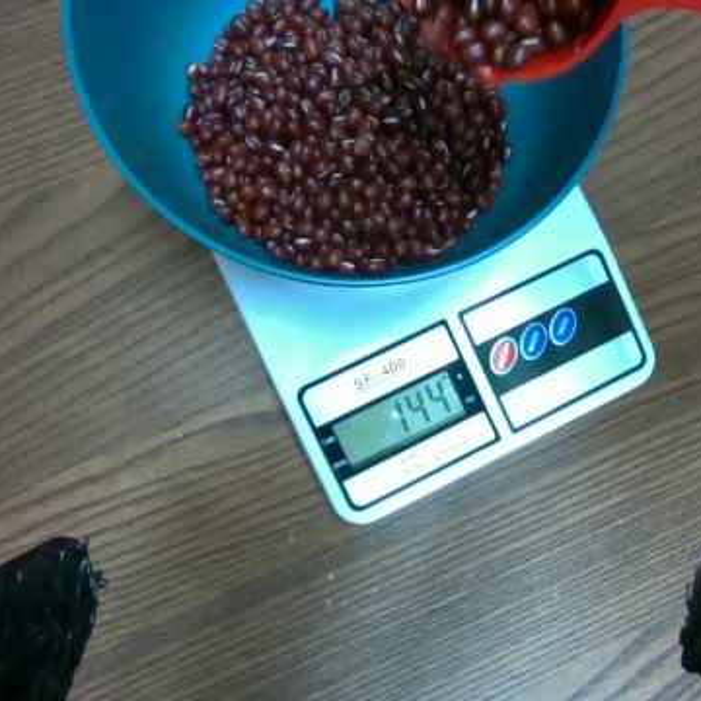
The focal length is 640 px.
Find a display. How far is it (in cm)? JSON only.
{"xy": [407, 415], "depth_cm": 26.1}
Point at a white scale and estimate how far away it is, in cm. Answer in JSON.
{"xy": [429, 370], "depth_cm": 26.0}
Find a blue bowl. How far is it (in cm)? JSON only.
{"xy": [135, 39], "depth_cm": 21.0}
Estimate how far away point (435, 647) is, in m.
0.27
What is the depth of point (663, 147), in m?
0.30
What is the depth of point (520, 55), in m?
0.15
